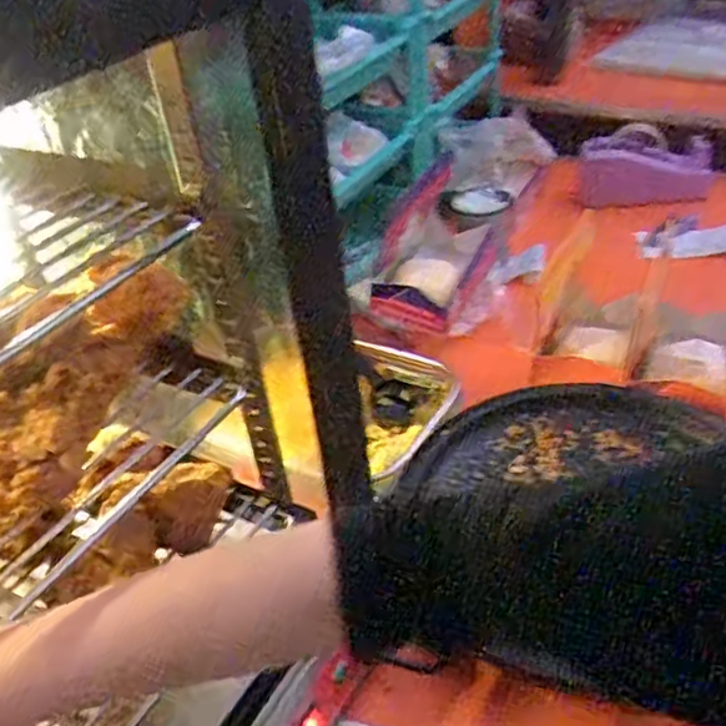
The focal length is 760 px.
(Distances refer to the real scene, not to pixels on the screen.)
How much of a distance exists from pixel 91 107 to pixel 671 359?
65.6cm

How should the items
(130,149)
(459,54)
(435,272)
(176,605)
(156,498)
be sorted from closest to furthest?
(176,605)
(130,149)
(156,498)
(435,272)
(459,54)

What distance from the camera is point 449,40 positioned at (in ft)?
3.958

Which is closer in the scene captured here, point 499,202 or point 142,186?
point 142,186

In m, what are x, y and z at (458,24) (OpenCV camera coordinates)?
(0.145, -0.514, 1.150)

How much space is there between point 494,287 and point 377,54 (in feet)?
1.136

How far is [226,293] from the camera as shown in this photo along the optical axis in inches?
18.17

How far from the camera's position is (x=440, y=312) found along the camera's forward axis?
949 millimetres

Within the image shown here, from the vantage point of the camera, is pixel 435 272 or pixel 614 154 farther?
pixel 614 154

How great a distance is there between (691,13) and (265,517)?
3.275ft

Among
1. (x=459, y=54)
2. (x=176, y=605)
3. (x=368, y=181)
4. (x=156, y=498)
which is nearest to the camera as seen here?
(x=176, y=605)

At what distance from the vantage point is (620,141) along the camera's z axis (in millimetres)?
1127

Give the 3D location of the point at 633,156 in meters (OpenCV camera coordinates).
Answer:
(0.404, -0.309, 1.134)

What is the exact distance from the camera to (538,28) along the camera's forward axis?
1.209 m

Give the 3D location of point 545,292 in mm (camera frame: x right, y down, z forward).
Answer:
(255, -98, 1056)

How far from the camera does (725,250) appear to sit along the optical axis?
107.6 cm

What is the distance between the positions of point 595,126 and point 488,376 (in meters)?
0.440

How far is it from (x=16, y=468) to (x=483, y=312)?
26.54 inches

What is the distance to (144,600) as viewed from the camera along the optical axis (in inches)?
12.05

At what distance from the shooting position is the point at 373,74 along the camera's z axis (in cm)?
100.8

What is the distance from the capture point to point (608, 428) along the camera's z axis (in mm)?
775

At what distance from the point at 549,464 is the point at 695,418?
14.8cm

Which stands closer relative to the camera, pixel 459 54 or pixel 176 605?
pixel 176 605
